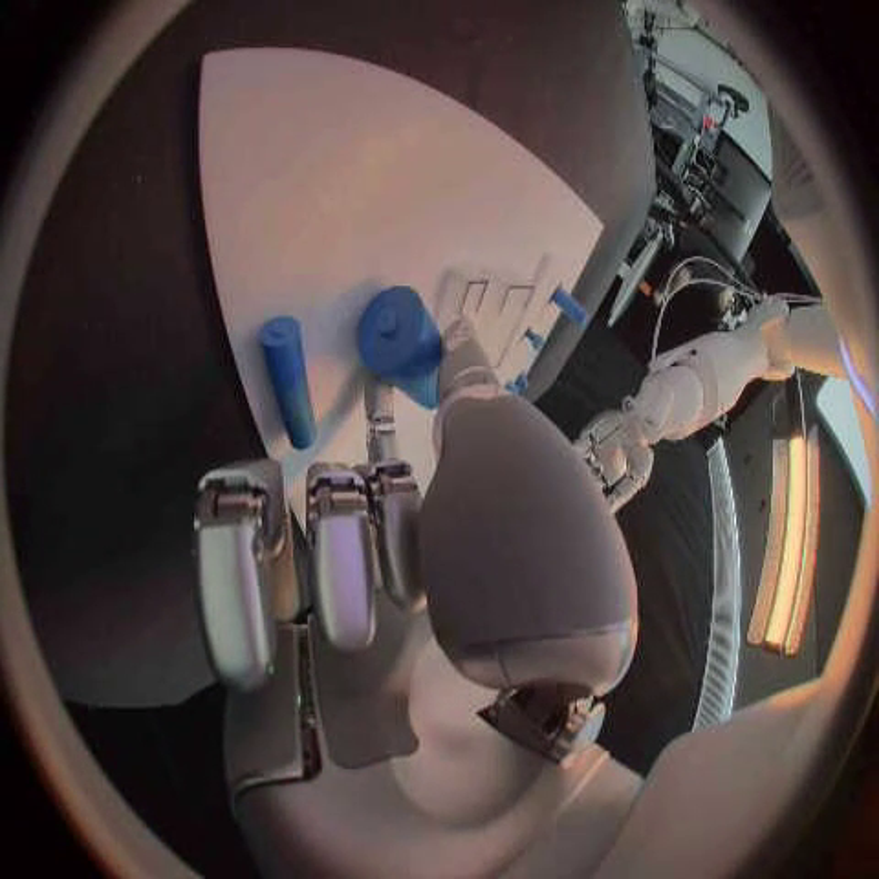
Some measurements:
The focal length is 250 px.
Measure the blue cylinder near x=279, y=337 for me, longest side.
Around 1.8 in, longest side.
